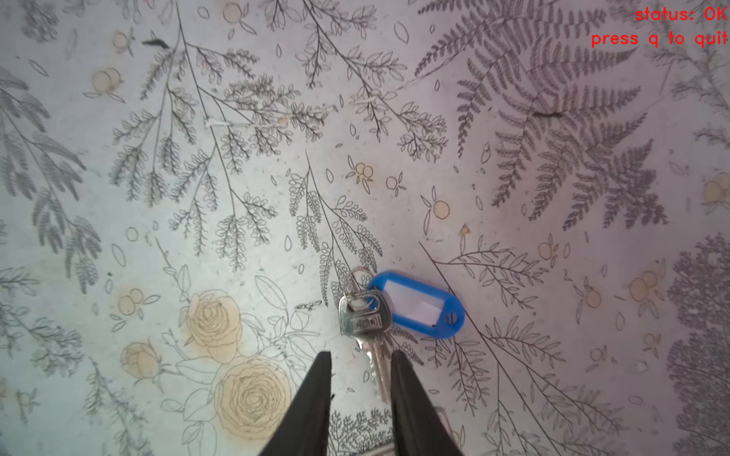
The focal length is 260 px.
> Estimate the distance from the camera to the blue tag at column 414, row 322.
around 123 millimetres
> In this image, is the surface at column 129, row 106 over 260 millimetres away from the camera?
no
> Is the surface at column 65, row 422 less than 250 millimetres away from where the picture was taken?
yes
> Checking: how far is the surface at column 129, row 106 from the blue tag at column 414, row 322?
around 168 millimetres
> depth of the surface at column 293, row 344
around 126 millimetres
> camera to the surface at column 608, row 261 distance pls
around 129 millimetres
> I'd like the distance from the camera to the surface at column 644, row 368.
around 131 millimetres
